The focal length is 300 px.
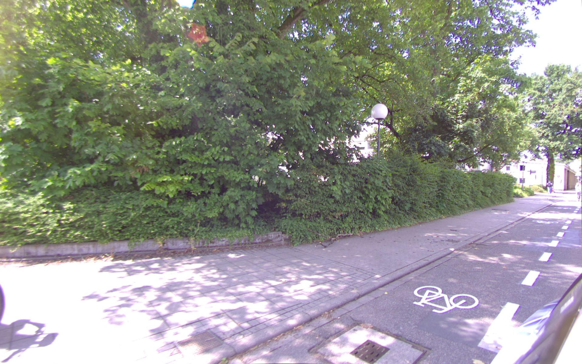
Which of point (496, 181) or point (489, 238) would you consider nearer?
point (489, 238)

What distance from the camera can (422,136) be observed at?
15.1 meters

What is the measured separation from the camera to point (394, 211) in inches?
380

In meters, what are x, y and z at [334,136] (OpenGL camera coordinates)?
(1.15, 0.97, -7.31)

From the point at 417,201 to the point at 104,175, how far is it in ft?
29.9

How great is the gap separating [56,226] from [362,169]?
6.69 m

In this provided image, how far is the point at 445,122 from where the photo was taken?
15300 millimetres

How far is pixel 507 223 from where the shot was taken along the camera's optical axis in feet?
35.2

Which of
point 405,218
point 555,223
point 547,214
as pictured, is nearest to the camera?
point 405,218

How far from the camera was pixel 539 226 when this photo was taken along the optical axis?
10283mm

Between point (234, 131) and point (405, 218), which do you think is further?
point (405, 218)

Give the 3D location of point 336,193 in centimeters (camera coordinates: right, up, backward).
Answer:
(118, -35, -728)

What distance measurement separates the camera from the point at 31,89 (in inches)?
229

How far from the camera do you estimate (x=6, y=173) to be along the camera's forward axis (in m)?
5.02

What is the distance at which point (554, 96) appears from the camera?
44564 millimetres

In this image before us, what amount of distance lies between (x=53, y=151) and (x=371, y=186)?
7350 millimetres

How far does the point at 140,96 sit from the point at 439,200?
11345 millimetres

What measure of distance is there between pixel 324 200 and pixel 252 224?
1888mm

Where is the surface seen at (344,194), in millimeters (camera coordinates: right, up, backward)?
(1474, -391, -7727)

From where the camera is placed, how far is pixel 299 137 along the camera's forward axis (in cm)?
643

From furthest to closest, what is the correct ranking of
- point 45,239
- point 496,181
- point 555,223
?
point 496,181 → point 555,223 → point 45,239

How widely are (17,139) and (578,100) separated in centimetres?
5514
